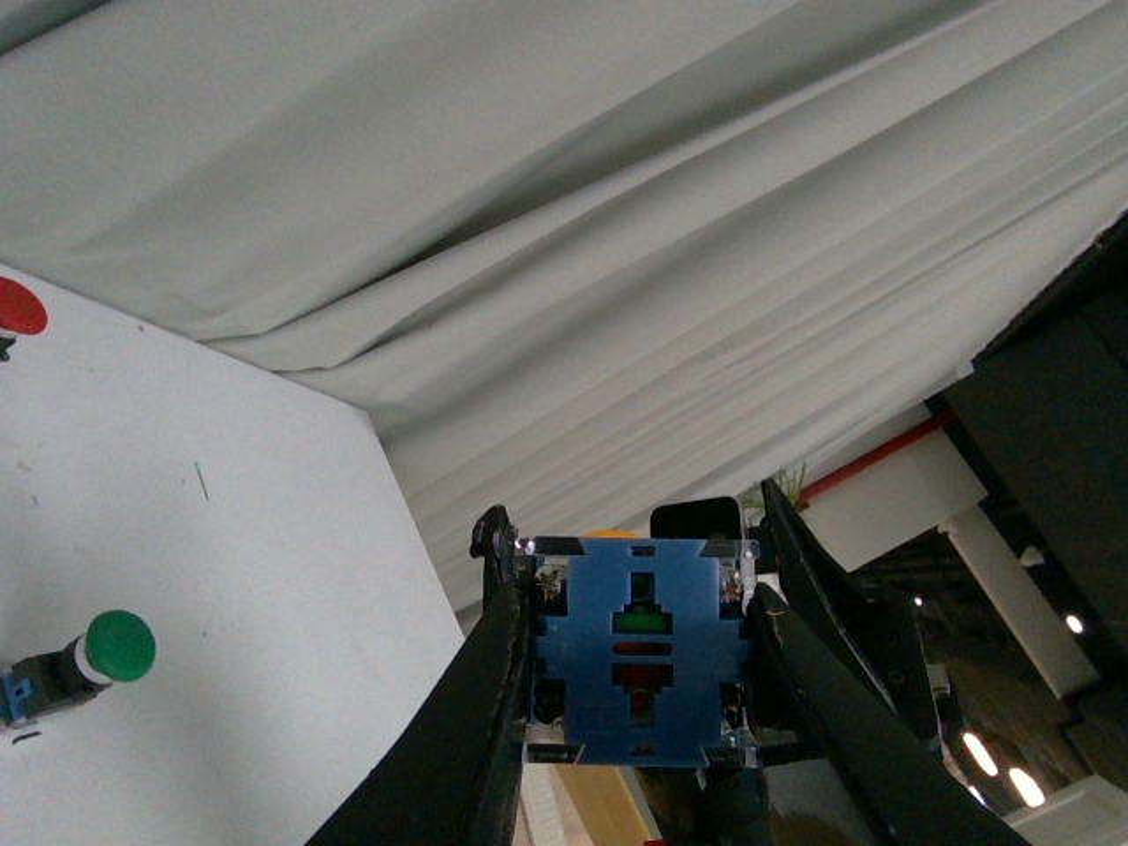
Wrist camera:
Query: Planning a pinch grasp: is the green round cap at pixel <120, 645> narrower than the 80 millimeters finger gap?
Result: Yes.
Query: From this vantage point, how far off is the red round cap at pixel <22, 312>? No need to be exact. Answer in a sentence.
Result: The distance between the lens and the red round cap at pixel <22, 312> is 401 millimeters.
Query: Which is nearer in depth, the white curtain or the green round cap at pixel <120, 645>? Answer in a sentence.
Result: In the depth comparison of the white curtain and the green round cap at pixel <120, 645>, the closer one is the green round cap.
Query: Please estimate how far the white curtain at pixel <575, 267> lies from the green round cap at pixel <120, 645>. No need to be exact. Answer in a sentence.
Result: Measured point to point, the white curtain at pixel <575, 267> and the green round cap at pixel <120, 645> are 564 millimeters apart.
